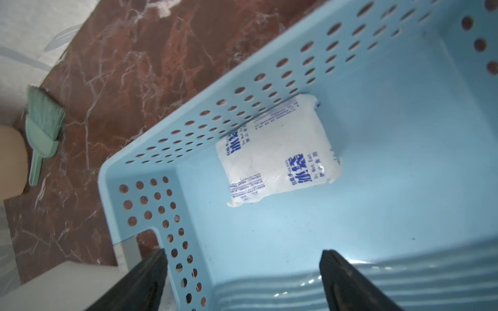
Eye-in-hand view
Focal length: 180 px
(1) How much length does the white ice pack at [277, 156] have?
[A] 19.2 centimetres [B] 4.8 centimetres [C] 38.4 centimetres [D] 9.6 centimetres
Solution: D
(2) Looking at the white ice pack at [277, 156], how wide is it?
[A] 6.6 centimetres [B] 14.1 centimetres [C] 30.1 centimetres
Solution: A
